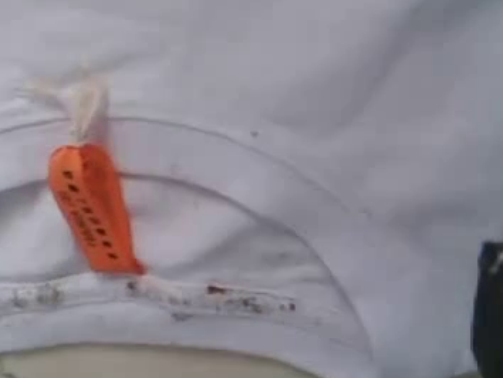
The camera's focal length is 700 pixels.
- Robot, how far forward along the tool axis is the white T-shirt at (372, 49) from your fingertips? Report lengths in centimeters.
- I'd say 9.1 cm.
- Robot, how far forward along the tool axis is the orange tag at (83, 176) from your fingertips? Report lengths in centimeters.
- I'd say 8.2 cm.
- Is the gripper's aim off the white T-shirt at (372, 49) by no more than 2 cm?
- No.
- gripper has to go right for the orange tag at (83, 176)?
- No.
